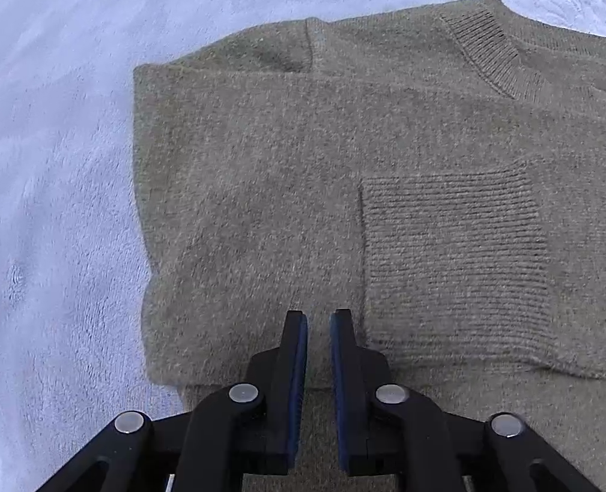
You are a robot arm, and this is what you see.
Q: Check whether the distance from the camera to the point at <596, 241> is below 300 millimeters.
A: Yes
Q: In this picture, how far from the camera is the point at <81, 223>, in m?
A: 0.149 meters
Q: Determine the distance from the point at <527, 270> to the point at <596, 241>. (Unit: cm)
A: 4.5 centimeters
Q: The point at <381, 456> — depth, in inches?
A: 2.6 inches
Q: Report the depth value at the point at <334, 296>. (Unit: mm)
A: 136 millimeters
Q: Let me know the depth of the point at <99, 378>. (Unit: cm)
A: 13.5 centimeters
